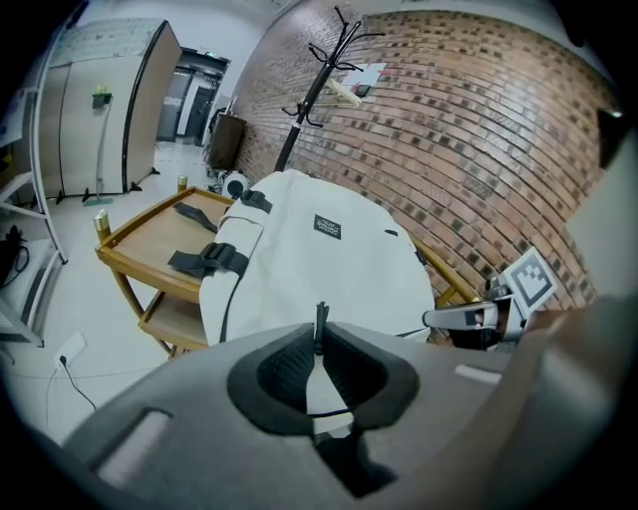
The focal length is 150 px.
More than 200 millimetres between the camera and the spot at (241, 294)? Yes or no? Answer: no
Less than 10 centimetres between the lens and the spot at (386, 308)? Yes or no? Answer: no
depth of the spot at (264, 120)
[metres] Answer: roughly 1.511 metres
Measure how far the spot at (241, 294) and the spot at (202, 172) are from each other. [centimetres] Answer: roughly 342.2 centimetres
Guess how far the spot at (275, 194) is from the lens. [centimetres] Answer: roughly 25.5 centimetres
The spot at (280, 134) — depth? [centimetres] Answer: roughly 128.1 centimetres
